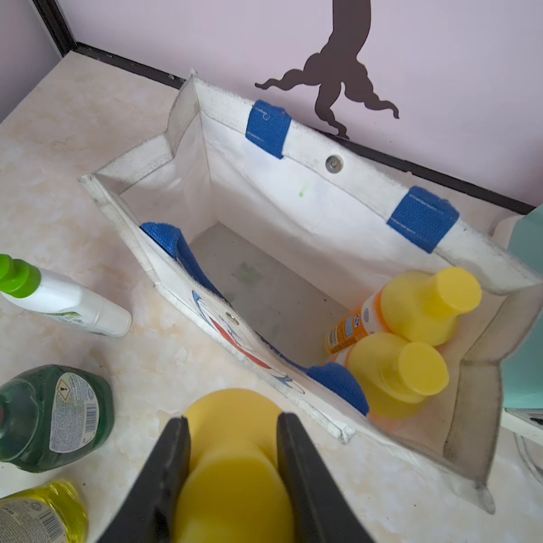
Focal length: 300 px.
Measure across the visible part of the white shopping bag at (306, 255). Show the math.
Real size ≈ 29.2 cm
Edge pixels: (149, 139), (501, 401)
Size in the image = sqrt((501 - 149)^2 + (401 - 139)^2) = 439 px
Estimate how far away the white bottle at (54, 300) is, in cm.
28.6
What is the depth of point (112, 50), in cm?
66.1
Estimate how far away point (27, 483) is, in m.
0.368
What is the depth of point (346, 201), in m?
0.266
